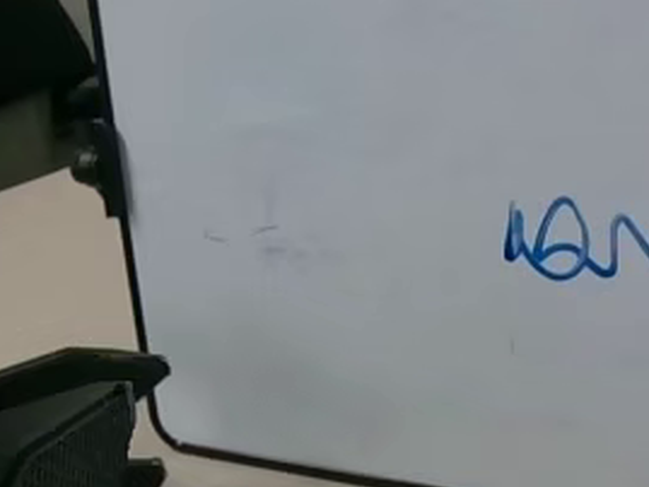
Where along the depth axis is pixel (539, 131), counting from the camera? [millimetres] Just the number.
269
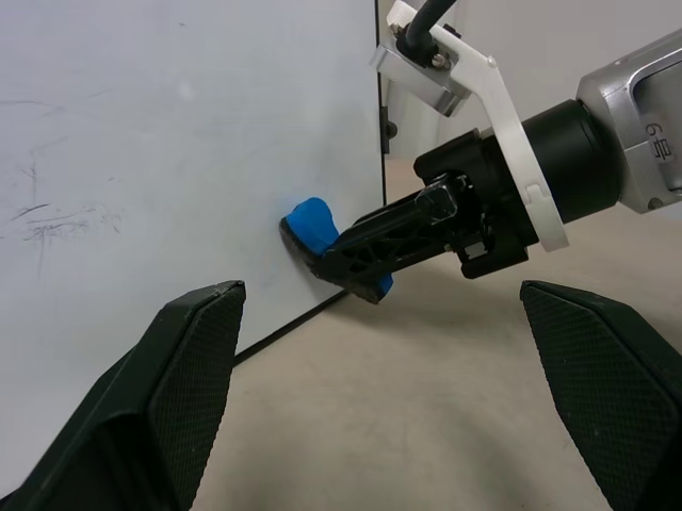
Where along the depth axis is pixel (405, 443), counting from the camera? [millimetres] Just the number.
175
